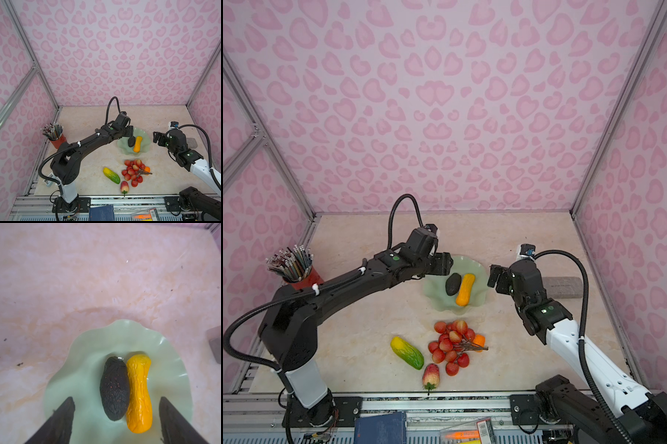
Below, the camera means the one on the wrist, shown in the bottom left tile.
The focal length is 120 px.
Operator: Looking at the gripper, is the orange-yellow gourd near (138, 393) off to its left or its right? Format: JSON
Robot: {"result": "right"}
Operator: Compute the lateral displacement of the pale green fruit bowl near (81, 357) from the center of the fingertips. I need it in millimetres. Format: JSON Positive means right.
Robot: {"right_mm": -50}
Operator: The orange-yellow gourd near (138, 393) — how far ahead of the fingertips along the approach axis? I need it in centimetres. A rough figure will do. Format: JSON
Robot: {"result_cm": 8}
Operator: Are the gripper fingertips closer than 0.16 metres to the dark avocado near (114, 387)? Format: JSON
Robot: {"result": true}
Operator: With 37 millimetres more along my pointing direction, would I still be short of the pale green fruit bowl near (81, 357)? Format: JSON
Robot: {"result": true}
